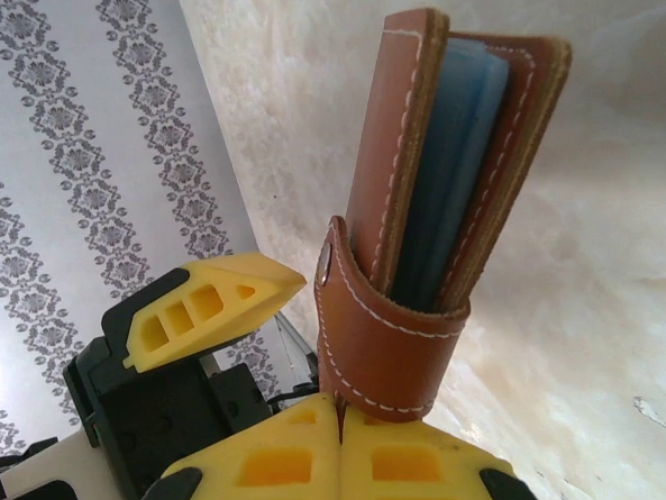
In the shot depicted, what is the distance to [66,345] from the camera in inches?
26.83

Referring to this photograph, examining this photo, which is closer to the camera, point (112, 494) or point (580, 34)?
point (580, 34)

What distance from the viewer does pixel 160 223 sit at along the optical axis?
2.293 ft

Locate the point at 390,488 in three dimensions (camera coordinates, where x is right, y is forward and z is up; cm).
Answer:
(0.8, 5.9, -3.2)

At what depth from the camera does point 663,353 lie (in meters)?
0.121

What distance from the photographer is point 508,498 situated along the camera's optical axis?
0.182ft

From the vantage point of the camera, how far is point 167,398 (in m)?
0.175

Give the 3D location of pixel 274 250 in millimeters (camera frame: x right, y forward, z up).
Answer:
(-78, 597, 0)

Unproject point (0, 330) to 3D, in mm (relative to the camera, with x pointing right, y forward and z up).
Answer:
(-483, 643, -117)

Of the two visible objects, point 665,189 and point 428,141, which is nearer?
point 428,141

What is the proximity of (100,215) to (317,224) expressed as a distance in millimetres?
442

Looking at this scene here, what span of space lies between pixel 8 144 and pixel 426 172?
715 mm

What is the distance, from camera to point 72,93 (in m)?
0.620

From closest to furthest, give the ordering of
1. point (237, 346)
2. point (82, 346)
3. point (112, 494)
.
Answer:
point (112, 494) → point (82, 346) → point (237, 346)

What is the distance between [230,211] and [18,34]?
1.191 ft

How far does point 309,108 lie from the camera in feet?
0.993

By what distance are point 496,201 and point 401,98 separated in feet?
0.067

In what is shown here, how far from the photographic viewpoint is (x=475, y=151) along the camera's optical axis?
6.4 centimetres

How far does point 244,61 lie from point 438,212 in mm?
390

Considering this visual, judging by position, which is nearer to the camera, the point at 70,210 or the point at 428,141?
the point at 428,141

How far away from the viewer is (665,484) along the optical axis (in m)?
0.136

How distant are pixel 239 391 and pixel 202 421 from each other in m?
0.022

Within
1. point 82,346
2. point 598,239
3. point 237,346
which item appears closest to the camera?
point 598,239
